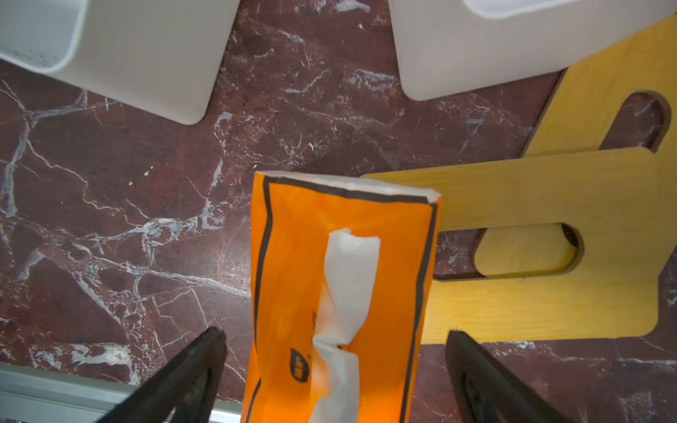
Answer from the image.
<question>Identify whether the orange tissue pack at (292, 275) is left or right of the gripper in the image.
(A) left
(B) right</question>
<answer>A</answer>
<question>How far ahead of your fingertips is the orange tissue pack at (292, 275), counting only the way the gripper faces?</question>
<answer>1.9 centimeters</answer>
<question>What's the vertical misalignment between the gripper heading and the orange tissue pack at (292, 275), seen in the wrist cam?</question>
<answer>1.6 centimeters up</answer>
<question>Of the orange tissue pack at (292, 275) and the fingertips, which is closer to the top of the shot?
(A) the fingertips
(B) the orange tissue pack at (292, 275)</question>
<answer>B</answer>
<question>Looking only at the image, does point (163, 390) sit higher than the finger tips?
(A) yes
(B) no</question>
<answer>B</answer>
